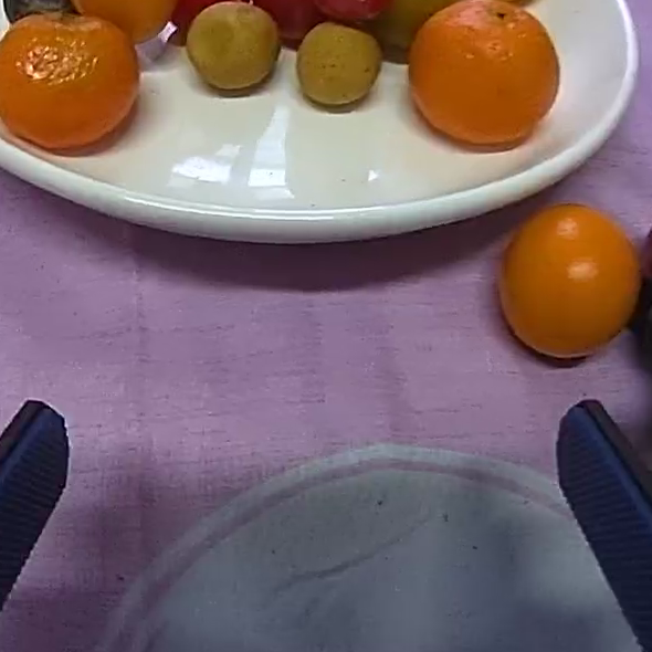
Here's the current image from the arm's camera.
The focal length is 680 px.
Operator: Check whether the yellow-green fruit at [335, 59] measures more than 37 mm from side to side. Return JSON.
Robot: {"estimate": false}
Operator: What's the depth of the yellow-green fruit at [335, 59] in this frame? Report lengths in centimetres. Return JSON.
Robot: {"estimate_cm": 19}
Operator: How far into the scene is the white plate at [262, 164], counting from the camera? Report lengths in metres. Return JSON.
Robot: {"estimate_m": 0.19}
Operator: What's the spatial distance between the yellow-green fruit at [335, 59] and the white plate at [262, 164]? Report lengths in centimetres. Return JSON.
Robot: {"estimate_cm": 4}
